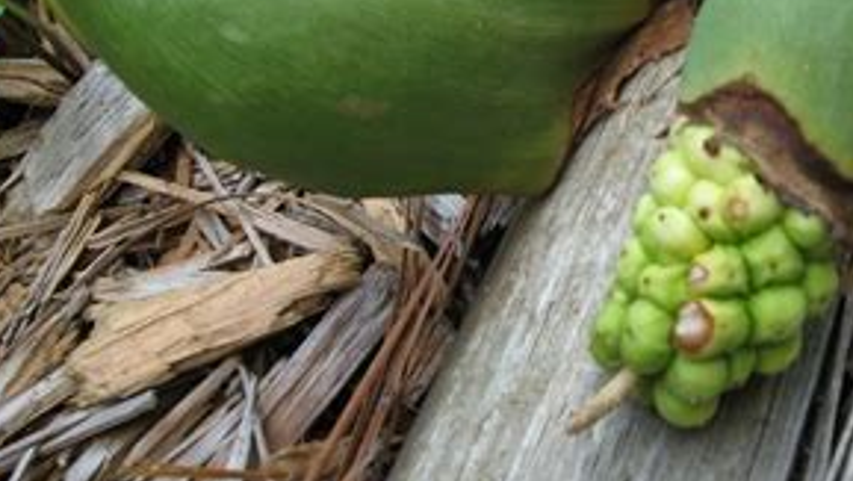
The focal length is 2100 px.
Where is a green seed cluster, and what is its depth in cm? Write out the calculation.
Position in the image: (712, 281)
Edges: (671, 423), (745, 157)
Size in the image = sqrt((745 - 671)^2 + (423 - 157)^2) = 276 px
Real size ≈ 4.7 cm
Depth = focal length * real size / size in the image = 2100 * 4.7 / 276 = 35.8 cm
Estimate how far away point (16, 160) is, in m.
0.48
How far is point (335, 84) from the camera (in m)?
0.38
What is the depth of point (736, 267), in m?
0.36
